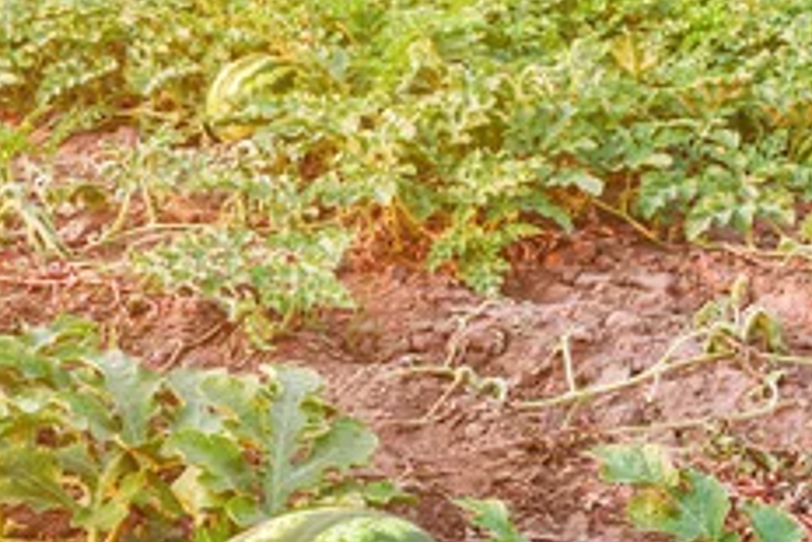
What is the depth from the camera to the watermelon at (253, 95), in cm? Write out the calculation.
Edges: (280, 56), (216, 137)
Physical span parallel to the image plane ≈ 33.6 cm
Span in pixels = sqrt((280 - 216)^2 + (137 - 56)^2) = 103 px
Focal length ≈ 1520 px
Depth = focal length * physical span / span in pixels = 1520 * 33.6 / 103 = 495.8 cm
